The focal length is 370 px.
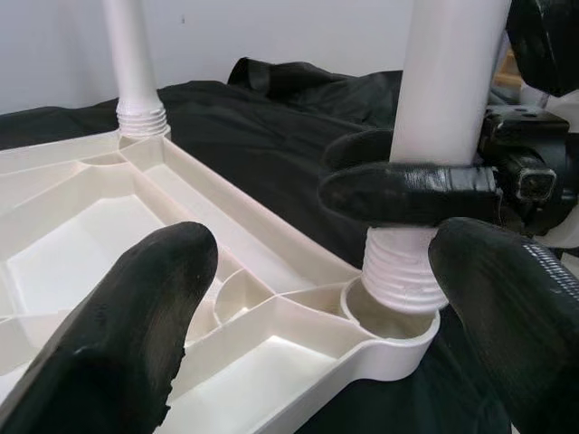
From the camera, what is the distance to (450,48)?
13.8cm

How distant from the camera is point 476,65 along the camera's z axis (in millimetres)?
139

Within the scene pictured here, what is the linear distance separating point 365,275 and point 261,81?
51.0 cm

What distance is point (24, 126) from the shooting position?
0.429m

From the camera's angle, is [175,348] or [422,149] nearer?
[175,348]

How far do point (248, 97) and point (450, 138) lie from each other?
489mm

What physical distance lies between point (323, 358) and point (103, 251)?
17.9 cm

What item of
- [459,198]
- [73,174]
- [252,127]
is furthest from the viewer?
[252,127]

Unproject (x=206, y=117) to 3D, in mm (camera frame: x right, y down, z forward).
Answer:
(-120, -128, 496)

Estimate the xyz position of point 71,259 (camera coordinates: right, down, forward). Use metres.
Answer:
(-0.161, 0.033, 0.261)

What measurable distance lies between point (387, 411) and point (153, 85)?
0.356m

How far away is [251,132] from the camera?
476 mm

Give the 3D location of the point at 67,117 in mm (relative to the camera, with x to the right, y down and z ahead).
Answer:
(-284, -118, 454)

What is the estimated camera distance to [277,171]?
1.349 ft

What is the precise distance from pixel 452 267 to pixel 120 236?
260 millimetres

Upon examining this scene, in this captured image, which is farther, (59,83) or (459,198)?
(59,83)

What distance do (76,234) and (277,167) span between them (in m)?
0.214

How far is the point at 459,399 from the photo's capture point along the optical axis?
0.213 m

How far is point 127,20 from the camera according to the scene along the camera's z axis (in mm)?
360

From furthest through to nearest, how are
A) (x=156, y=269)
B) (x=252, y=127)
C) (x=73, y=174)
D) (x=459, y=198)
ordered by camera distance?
(x=252, y=127)
(x=73, y=174)
(x=459, y=198)
(x=156, y=269)

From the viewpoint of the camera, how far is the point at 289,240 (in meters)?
0.277

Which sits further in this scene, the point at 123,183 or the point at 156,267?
the point at 123,183

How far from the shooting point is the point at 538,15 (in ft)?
0.417
